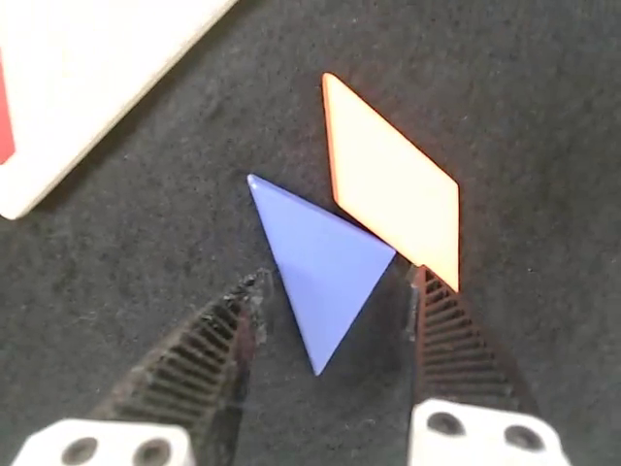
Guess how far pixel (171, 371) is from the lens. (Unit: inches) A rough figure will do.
4
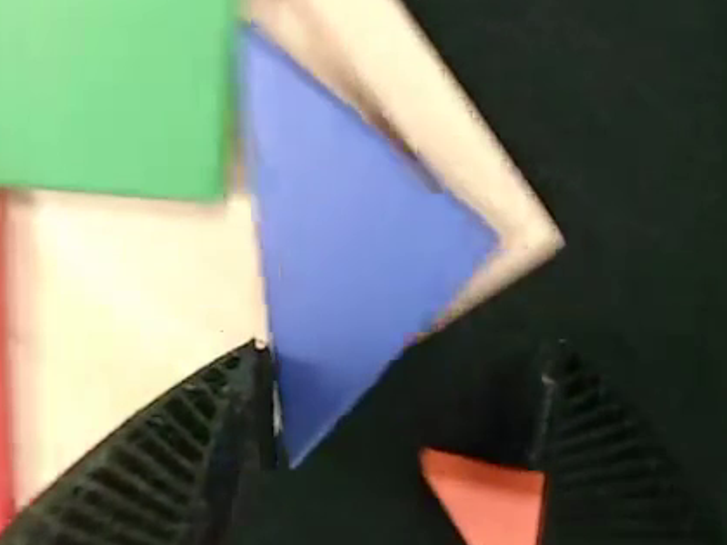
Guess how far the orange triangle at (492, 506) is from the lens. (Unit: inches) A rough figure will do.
6
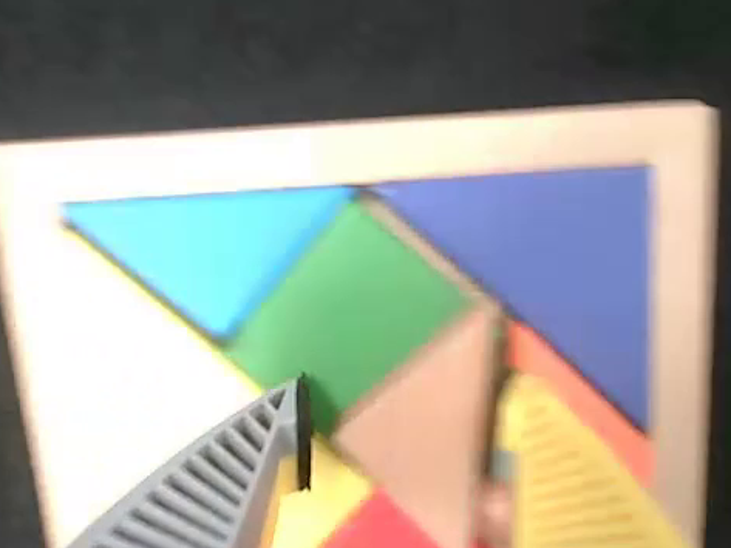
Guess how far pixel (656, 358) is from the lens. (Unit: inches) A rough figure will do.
5
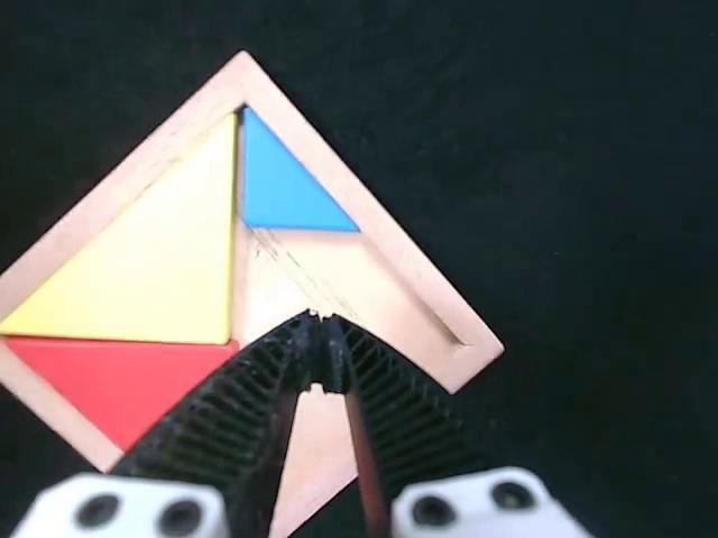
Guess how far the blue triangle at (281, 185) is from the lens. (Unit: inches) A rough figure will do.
6
